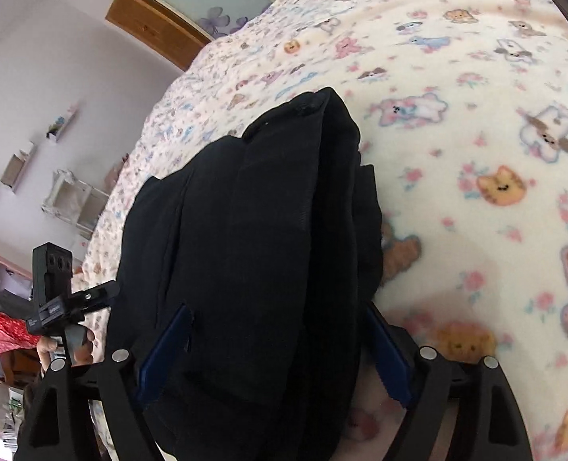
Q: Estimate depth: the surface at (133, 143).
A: Approximately 2.223 m
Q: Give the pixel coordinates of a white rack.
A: (72, 199)
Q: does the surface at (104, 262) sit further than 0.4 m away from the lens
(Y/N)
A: Y
